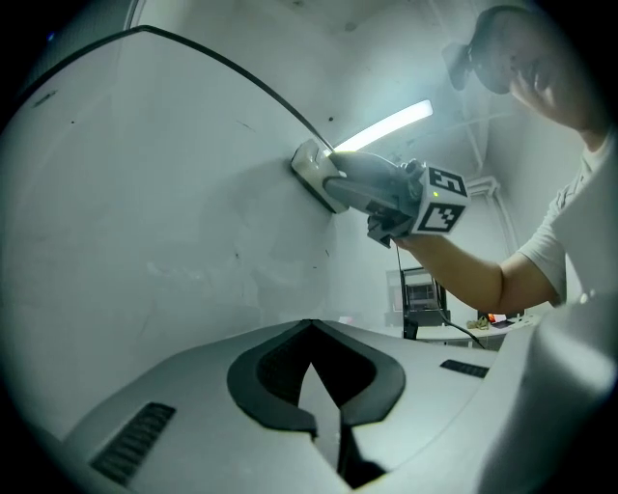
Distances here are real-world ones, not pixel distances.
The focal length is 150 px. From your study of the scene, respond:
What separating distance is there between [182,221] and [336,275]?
0.643 feet

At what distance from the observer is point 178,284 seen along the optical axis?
0.072 meters

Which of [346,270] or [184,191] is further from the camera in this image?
[346,270]

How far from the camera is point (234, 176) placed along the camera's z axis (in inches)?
4.61

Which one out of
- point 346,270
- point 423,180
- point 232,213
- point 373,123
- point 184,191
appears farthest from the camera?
point 373,123

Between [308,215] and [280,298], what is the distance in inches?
4.41

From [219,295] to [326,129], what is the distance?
2.599m

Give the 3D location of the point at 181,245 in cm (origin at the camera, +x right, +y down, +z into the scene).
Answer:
(-8.4, -0.1, 7.8)

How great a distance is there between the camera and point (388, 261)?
0.541 m

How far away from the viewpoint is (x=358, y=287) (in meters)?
0.273

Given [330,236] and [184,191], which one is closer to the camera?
[184,191]

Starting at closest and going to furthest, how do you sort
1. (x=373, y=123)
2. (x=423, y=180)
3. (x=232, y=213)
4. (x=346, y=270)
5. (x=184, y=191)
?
(x=184, y=191)
(x=232, y=213)
(x=423, y=180)
(x=346, y=270)
(x=373, y=123)

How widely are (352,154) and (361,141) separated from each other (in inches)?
61.01

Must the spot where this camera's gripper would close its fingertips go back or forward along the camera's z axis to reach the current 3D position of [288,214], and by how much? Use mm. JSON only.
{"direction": "forward", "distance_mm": 52}

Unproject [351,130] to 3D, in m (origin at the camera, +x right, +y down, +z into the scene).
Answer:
(0.640, -1.783, 1.832)

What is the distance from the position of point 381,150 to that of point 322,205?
183.5cm

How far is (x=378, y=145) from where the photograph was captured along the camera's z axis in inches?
54.90

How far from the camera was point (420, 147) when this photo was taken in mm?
1272

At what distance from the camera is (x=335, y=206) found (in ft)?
0.724

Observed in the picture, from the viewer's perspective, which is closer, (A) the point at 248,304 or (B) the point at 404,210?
(A) the point at 248,304

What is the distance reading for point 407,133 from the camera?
1.192 metres

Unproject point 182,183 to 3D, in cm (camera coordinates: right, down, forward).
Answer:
(-9.3, -4.7, 8.2)

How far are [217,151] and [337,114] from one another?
2420 millimetres

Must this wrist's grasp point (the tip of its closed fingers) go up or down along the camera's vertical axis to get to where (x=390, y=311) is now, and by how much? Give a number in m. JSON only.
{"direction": "down", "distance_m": 0.177}

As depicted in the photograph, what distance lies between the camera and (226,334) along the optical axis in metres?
0.088

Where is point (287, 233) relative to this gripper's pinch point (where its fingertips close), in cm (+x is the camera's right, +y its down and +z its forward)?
(-3.1, -6.8, 4.6)

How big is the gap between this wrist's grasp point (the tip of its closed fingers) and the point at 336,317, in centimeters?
10.3
